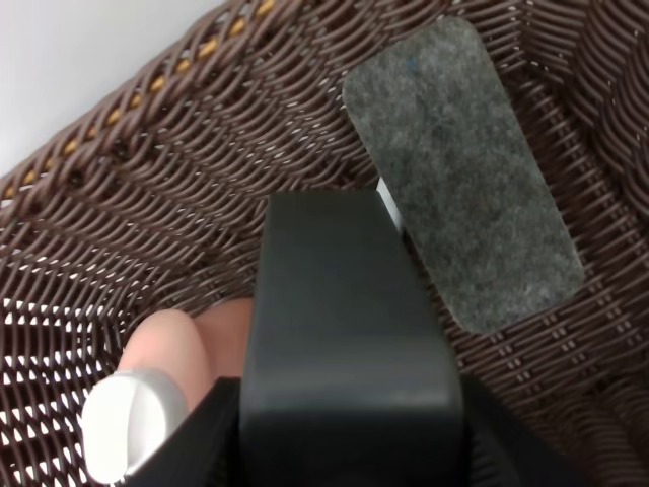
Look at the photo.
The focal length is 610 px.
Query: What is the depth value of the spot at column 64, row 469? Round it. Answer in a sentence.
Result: It's 25 centimetres away.
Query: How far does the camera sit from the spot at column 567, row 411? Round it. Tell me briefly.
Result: 24 centimetres, roughly.
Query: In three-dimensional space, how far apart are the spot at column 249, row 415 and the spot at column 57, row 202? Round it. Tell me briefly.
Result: 17 centimetres
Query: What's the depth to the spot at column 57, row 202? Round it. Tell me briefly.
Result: Maybe 23 centimetres.
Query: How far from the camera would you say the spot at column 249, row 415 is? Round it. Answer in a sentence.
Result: It's roughly 9 centimetres from the lens.
